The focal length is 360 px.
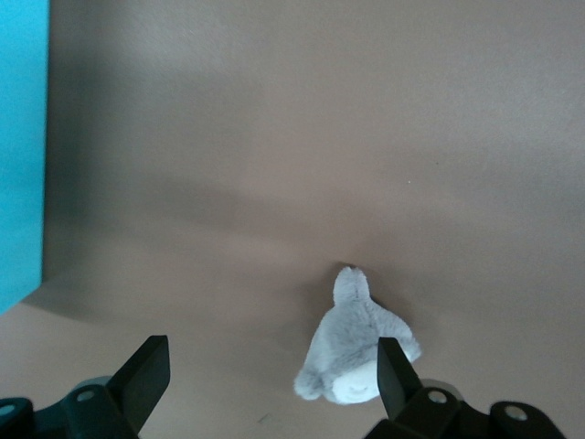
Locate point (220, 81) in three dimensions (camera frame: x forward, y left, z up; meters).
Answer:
(0.274, 0.058, 0.110)

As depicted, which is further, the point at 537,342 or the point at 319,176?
the point at 537,342

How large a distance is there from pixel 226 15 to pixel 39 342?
15.27 inches

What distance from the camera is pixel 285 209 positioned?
301 millimetres

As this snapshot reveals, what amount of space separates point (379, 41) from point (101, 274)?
32.4cm

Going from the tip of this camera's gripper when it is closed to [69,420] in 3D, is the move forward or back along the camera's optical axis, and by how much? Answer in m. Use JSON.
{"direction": "back", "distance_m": 0.067}

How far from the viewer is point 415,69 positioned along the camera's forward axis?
0.834 feet

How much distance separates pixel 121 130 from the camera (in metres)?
0.296

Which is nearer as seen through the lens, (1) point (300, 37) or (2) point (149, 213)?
(1) point (300, 37)

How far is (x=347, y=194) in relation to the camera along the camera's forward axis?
29.0cm

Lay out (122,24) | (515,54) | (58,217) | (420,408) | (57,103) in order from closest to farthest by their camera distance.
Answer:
(420,408)
(515,54)
(122,24)
(57,103)
(58,217)

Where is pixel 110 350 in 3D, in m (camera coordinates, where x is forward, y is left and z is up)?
(0.378, 0.199, -0.137)

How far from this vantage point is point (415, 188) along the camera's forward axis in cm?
28.2

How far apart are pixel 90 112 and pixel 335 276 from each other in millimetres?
250

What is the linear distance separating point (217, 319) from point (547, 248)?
0.976 ft

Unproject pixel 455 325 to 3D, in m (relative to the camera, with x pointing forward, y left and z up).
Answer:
(0.317, -0.144, -0.091)

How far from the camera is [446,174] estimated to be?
27.5cm

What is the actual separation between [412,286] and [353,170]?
0.116m

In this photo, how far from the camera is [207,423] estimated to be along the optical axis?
15.60 inches

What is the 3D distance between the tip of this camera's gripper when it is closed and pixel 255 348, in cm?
20.1

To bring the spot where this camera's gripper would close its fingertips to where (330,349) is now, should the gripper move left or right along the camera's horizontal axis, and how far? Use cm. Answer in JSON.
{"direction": "right", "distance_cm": 3.8}

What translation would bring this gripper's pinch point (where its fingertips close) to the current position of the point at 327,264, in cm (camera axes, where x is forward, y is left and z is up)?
(14.9, -3.9, 2.6)

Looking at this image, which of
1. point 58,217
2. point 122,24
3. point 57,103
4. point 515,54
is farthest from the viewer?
point 58,217

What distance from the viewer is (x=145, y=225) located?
0.323m

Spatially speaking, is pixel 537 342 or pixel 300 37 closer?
pixel 300 37

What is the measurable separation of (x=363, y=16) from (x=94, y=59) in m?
0.211

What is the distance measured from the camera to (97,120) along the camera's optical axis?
0.295 m
